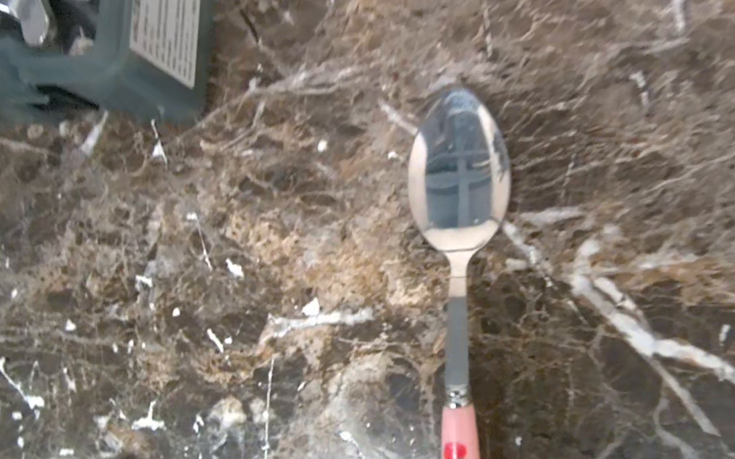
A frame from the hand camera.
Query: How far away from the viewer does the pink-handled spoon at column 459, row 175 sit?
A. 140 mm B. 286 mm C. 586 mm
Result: A
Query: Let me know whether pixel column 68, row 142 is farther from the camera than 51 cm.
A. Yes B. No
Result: B
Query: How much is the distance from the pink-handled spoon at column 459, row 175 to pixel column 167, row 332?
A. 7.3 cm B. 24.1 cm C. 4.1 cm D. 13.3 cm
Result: D
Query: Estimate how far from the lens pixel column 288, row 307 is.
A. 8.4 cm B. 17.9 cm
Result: B
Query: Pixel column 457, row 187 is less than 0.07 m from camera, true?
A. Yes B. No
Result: B
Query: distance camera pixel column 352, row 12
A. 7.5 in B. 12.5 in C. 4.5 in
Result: A
